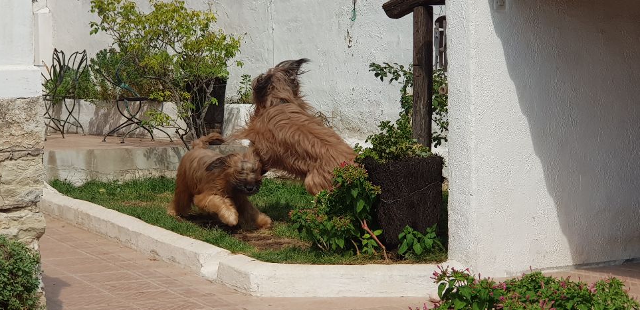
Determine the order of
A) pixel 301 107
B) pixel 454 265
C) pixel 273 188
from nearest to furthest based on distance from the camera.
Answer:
pixel 454 265
pixel 301 107
pixel 273 188

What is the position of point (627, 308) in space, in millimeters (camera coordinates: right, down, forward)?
(1638, 819, 4376)

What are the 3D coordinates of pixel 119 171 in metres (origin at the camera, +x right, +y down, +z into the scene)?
(-2.99, 0.25, 12.16)

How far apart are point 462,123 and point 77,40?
45.2 feet

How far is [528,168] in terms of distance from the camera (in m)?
6.78

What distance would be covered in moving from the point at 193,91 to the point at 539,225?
689 centimetres

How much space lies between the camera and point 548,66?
687cm

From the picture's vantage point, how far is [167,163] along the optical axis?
40.7 feet

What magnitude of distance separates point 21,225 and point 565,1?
4679 millimetres

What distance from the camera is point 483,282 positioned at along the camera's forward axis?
452cm

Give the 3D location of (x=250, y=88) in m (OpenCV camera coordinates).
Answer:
(-1.15, -1.10, 13.47)

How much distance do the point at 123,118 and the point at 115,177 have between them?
362 cm

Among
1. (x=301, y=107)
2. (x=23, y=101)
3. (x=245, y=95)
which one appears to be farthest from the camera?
(x=245, y=95)

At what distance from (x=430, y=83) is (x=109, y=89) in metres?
10.1

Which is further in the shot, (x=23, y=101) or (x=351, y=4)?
(x=351, y=4)

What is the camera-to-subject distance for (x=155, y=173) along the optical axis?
487 inches

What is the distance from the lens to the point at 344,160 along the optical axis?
8159mm

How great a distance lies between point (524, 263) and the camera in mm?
6818

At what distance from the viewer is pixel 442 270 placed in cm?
478

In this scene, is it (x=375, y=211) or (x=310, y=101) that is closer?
(x=375, y=211)

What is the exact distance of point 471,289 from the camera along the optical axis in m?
4.47

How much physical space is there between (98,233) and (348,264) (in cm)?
362

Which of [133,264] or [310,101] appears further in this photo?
[310,101]
